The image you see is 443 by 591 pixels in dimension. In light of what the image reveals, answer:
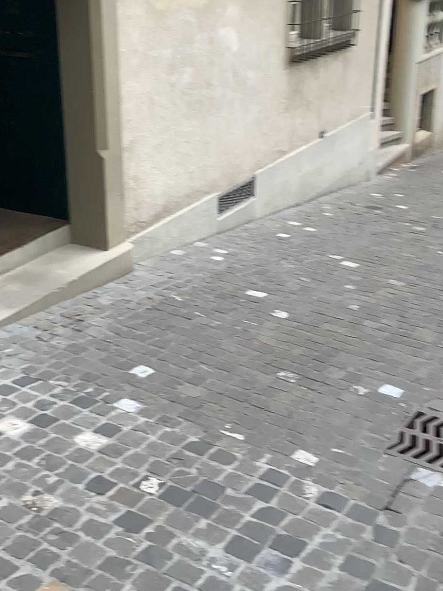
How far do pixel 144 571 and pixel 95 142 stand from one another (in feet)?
9.76

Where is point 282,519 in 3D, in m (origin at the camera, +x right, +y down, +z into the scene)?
(0.20, 0.74, 2.73)

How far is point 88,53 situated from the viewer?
4537 millimetres

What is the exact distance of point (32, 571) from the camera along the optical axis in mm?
2322

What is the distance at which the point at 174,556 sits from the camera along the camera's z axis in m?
2.47

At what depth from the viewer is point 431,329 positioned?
15.2ft

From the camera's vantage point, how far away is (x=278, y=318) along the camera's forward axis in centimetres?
457

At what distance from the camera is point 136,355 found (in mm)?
3906

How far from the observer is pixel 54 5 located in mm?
4615

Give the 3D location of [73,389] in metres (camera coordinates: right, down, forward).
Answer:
(-0.65, 0.41, 3.49)

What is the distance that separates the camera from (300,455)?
3.15 m

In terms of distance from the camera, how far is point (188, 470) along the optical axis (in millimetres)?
2949

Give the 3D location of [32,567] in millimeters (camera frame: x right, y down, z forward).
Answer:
(-548, 784, 2338)

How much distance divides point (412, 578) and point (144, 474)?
0.95 m

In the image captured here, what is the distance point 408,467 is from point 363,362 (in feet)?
3.23
